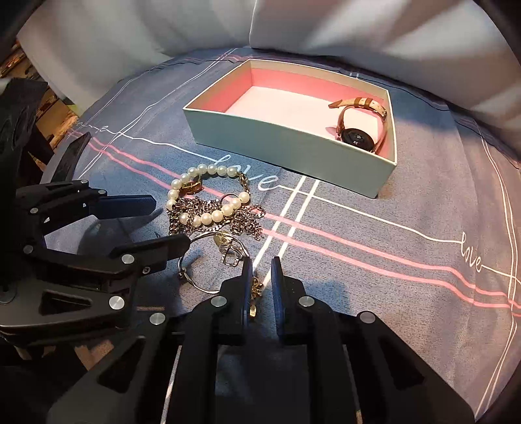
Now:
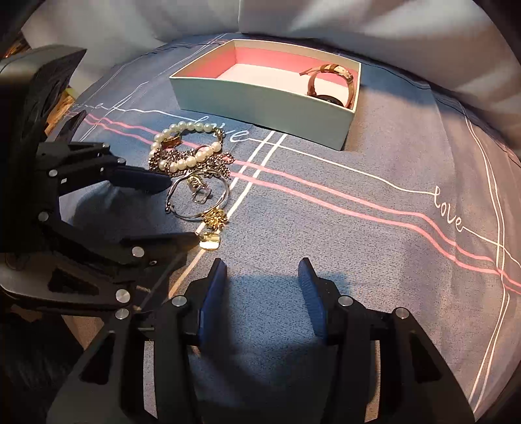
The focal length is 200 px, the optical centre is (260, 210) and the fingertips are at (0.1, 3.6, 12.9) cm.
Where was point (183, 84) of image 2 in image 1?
[199, 117]
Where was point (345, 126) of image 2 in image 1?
[385, 177]
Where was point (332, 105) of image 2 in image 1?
[374, 157]
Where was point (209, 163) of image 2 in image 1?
[237, 218]
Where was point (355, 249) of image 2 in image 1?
[390, 310]
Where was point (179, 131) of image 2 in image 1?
[199, 175]
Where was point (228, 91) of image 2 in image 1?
[252, 130]
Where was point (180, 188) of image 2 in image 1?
[207, 246]
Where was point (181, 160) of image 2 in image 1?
[206, 214]
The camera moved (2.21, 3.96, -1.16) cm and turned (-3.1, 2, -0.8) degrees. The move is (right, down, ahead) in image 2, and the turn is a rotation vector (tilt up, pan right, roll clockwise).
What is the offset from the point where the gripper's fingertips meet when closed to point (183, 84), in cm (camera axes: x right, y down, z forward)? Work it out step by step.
Same point in image 1: (199, 117)
Lens distortion: too large to triangulate
Depth by eye: about 17.8 cm
Right of the camera: about -8.5 cm
Down from the camera: about -14.0 cm
From the fingertips = (right, down, depth) - fingertips = (-8.5, -14.0, 17.8) - (0.1, 3.6, 12.9) = (-8.6, -17.6, 4.9) cm
Between the fingers? no
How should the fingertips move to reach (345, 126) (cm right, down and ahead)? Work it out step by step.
Same point in image 1: (385, 177)
Lens distortion: too large to triangulate
Depth by eye: about 15.1 cm
Right of the camera: about 7.4 cm
Down from the camera: about -7.3 cm
From the fingertips = (right, down, depth) - fingertips = (7.4, -7.3, 15.1) - (0.1, 3.6, 12.9) = (7.3, -10.9, 2.2) cm
Between the fingers? no
